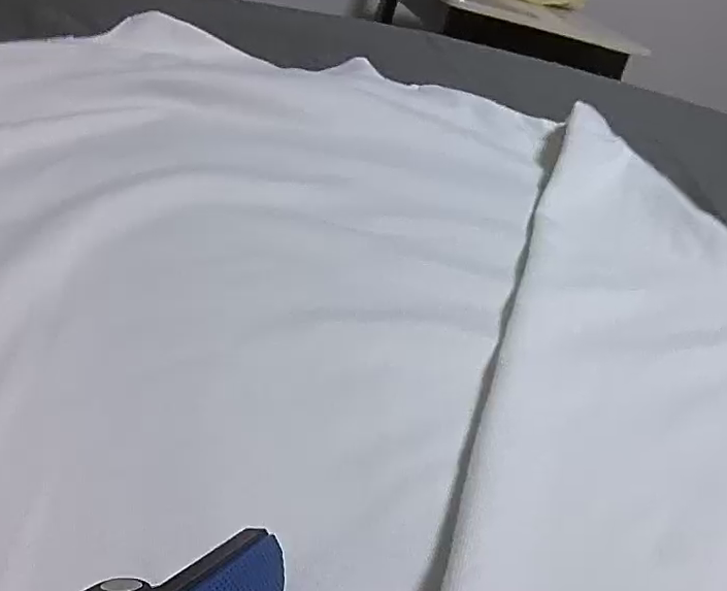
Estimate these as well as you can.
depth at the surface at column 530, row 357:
26 centimetres.
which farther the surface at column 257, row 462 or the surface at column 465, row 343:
The surface at column 465, row 343.
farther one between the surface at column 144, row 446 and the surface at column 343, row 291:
The surface at column 343, row 291.
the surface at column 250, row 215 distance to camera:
28 centimetres.
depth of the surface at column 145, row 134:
31 centimetres.
